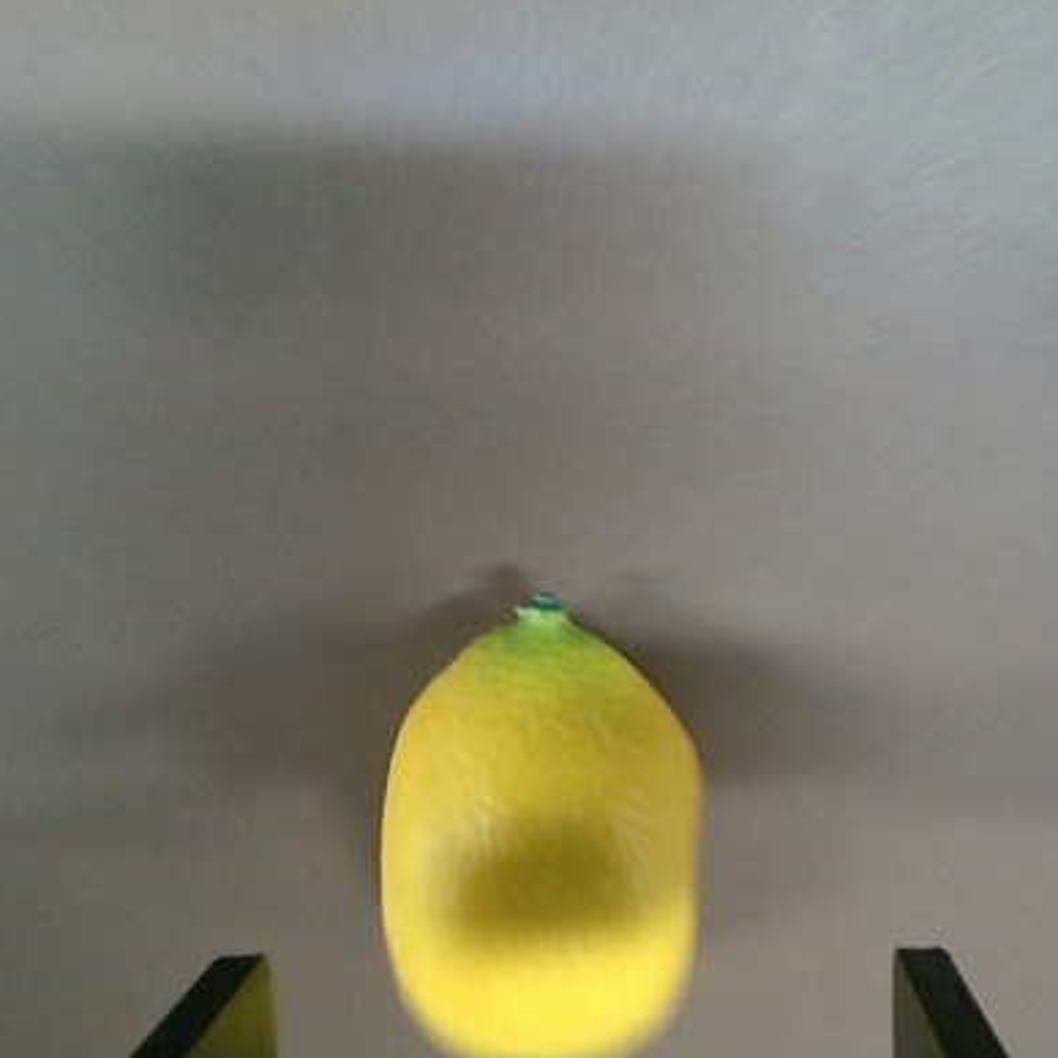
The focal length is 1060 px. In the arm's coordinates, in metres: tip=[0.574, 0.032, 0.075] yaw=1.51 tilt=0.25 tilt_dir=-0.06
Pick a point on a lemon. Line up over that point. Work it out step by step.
Lemon: at (543, 838)
Spot straight below the gripper: (590, 910)
Offset right in the image ≈ -0.008 m
Offset up in the image ≈ 0.013 m
Image right, in the arm's axes = (cos(yaw), sin(yaw)) = (cos(1.51), sin(1.51)) = (0.061, 0.998)
Image up, in the arm's axes = (-sin(yaw), cos(yaw)) = (-0.998, 0.061)
Move = offset right · image right + offset up · image up = -0.008 · (0.061, 0.998) + 0.013 · (-0.998, 0.061) = (-0.013, -0.007) m
New position = tip + move = (0.574, 0.032) + (-0.013, -0.007) = (0.561, 0.025) m
Distance to move = √((-0.013)² + (-0.007)²) = 0.015 m
Lined up before moving (within 0.02 m)? 0.015 < 0.02, so yes
